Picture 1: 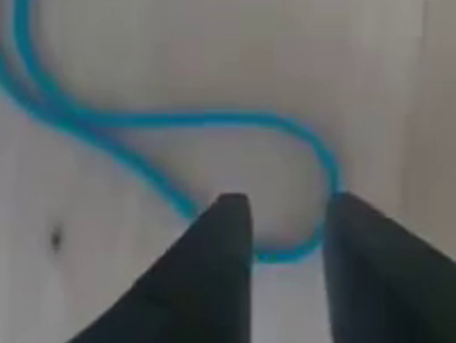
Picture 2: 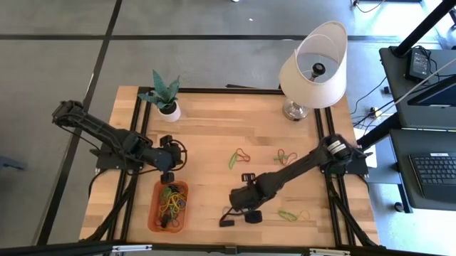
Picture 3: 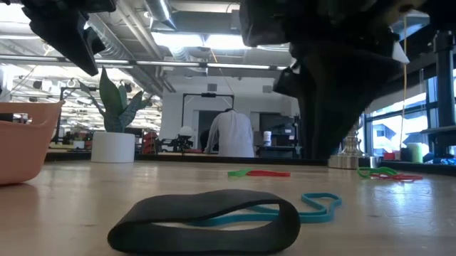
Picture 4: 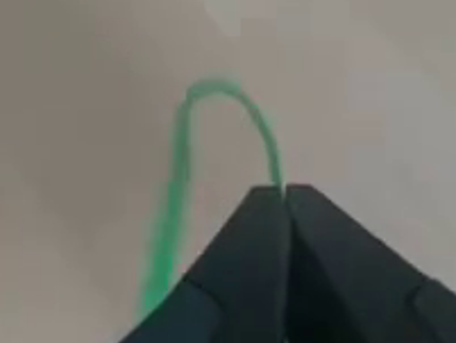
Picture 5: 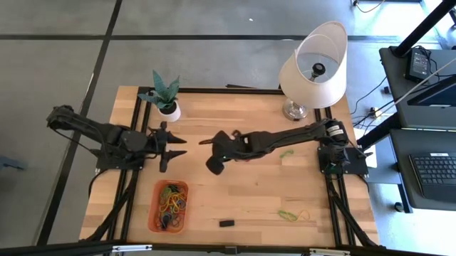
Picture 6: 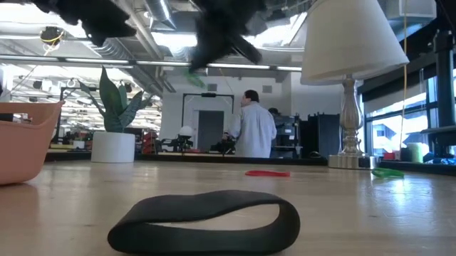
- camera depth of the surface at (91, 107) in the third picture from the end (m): 0.283
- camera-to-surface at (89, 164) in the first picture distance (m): 0.143
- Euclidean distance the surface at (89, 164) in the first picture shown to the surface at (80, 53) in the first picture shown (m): 0.022
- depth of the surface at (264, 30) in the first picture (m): 0.136
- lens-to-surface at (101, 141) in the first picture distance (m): 0.142
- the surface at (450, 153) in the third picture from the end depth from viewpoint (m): 0.262
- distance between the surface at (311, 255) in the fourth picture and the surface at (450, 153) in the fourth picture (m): 0.192
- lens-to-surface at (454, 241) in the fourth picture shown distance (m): 0.255
